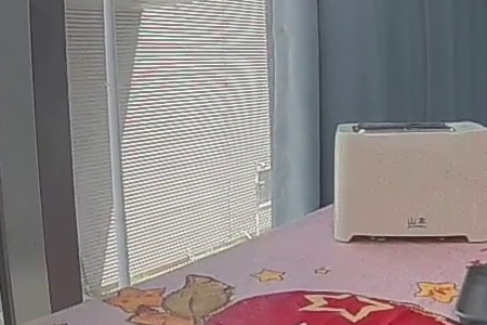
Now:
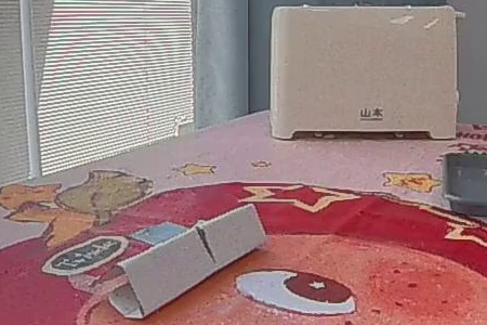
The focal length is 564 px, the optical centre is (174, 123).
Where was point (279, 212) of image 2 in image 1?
[328, 321]
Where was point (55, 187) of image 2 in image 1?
[161, 292]
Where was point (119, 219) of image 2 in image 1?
[211, 324]
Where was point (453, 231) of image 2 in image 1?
out of view
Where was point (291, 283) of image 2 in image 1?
out of view
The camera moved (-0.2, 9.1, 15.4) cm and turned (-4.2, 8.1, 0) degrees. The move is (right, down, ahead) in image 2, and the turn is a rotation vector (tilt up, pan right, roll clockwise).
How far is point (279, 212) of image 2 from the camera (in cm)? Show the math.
Same point in image 1: (328, 321)
Lens distortion: too large to triangulate
Estimated depth ≈ 41.3 cm
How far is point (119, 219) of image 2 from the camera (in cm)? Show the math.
Same point in image 1: (211, 324)
Lens distortion: too large to triangulate
Estimated depth ≈ 41.0 cm
